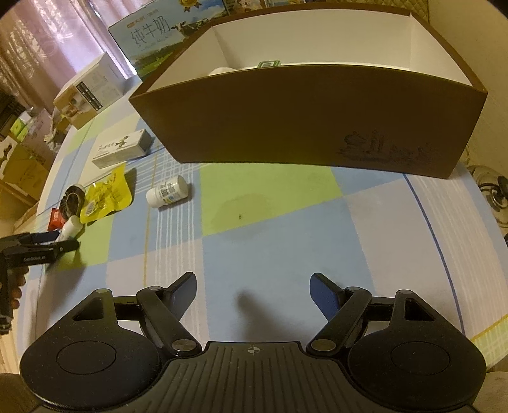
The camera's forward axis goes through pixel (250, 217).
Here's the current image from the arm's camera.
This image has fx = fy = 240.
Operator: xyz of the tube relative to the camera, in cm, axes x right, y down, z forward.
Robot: (-28.9, 1.2, 29.6)
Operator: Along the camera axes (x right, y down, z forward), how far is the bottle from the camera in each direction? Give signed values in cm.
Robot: (-9.7, -3.3, 25.8)
